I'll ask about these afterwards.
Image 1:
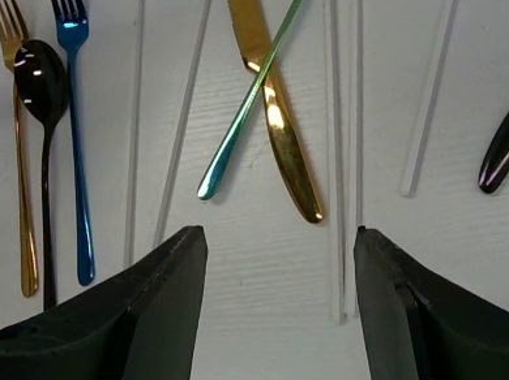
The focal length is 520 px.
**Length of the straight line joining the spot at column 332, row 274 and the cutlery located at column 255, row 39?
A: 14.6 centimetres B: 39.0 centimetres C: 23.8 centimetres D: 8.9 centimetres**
A: 14.6 centimetres

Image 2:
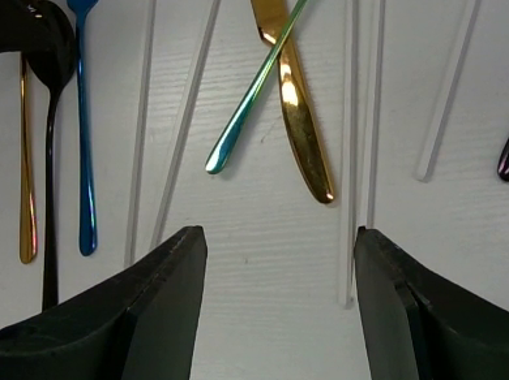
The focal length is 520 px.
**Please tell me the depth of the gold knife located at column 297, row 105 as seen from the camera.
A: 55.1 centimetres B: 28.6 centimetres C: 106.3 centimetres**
B: 28.6 centimetres

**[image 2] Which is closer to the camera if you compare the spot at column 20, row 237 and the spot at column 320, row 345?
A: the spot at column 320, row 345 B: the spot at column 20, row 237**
A: the spot at column 320, row 345

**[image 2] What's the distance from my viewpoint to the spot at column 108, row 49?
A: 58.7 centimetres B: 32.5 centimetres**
B: 32.5 centimetres

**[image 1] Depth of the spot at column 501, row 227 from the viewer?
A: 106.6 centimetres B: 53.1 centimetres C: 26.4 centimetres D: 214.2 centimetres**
C: 26.4 centimetres

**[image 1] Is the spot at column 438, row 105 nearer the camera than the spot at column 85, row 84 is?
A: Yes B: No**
A: Yes

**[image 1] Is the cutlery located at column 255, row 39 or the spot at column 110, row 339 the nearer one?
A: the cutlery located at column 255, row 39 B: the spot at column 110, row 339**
B: the spot at column 110, row 339

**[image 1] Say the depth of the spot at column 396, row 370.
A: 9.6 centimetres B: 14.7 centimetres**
A: 9.6 centimetres

